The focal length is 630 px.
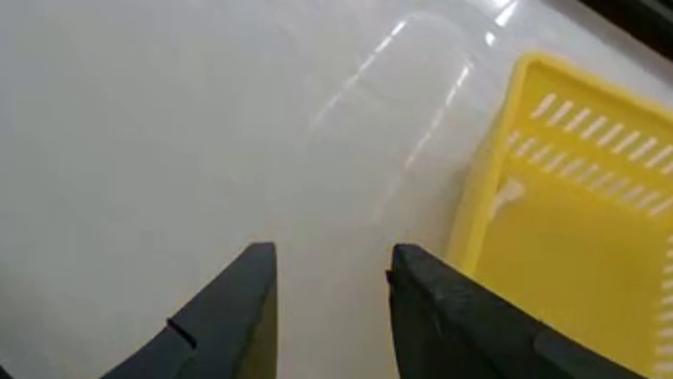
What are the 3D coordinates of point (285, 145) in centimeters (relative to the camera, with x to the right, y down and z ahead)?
(-2.1, -1.8, 25.7)

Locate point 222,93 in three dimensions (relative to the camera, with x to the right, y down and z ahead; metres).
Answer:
(-0.048, -0.040, 0.258)

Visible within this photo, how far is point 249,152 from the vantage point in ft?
0.828

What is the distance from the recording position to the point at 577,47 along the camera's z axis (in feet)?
1.028

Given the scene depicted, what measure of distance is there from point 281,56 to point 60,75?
9.2cm

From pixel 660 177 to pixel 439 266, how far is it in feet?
0.644

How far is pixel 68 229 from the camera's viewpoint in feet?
0.735

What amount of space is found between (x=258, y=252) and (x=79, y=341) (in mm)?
141

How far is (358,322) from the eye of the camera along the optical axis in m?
0.239

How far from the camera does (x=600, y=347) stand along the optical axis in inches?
10.06

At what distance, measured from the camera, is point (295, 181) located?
0.253 metres

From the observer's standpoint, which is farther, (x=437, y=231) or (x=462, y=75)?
(x=462, y=75)

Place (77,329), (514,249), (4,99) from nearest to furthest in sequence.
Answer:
(77,329) < (4,99) < (514,249)

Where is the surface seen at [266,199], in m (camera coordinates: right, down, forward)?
(-0.028, 0.004, 0.247)

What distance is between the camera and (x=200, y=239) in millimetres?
235

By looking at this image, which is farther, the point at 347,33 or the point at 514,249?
the point at 347,33

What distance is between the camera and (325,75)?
0.897 ft

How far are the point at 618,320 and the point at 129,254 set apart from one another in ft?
0.638

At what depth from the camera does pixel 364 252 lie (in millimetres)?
250

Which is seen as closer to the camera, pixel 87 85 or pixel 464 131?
pixel 87 85

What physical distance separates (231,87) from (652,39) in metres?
0.214

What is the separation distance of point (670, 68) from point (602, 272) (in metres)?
0.123

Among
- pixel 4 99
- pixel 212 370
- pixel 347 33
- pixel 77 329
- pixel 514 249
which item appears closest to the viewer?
pixel 212 370
